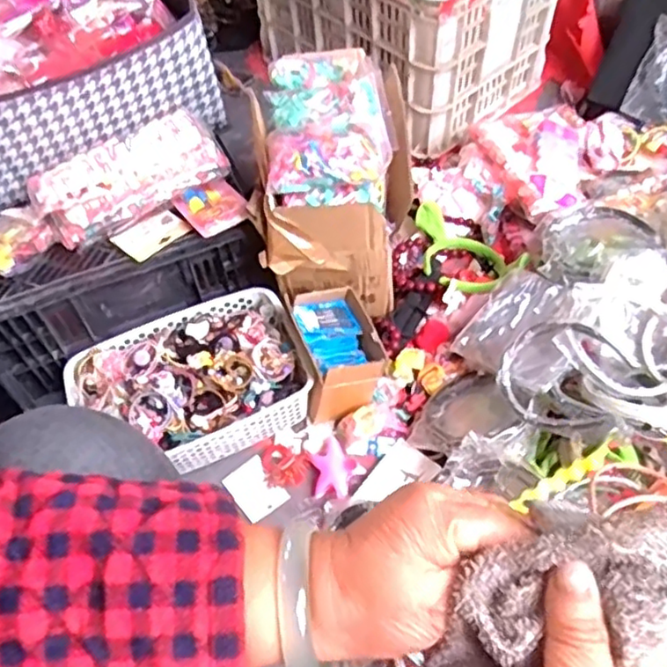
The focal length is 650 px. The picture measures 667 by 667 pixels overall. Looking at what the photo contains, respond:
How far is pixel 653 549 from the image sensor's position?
0.800ft

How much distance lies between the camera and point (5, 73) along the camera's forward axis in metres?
0.801

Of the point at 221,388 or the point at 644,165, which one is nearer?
the point at 221,388

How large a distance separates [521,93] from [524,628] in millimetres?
1218

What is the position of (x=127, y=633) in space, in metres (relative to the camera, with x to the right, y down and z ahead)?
(-0.083, 0.120, 0.262)

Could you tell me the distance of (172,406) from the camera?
0.804 metres

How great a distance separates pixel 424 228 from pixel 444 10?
0.321 meters

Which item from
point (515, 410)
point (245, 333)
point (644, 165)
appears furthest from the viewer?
point (644, 165)

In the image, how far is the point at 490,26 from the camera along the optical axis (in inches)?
41.78

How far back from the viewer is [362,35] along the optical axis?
1.131 meters

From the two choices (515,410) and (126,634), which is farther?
(515,410)

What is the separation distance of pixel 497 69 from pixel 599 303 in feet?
1.842

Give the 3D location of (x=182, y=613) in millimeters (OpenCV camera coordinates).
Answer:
(-61, 113, 264)

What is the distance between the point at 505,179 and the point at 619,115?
28.4 centimetres

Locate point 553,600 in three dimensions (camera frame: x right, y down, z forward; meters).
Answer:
(0.086, 0.104, 0.255)

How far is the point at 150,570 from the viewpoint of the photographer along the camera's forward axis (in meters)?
0.268

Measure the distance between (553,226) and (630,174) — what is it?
0.874 ft

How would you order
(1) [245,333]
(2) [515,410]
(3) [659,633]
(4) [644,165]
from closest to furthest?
(3) [659,633] → (2) [515,410] → (1) [245,333] → (4) [644,165]

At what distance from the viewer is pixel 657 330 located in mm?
828

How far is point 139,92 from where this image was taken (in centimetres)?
84.4

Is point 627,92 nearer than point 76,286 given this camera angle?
No

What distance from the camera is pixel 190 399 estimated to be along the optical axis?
0.817 m

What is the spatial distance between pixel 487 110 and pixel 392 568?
3.677 ft
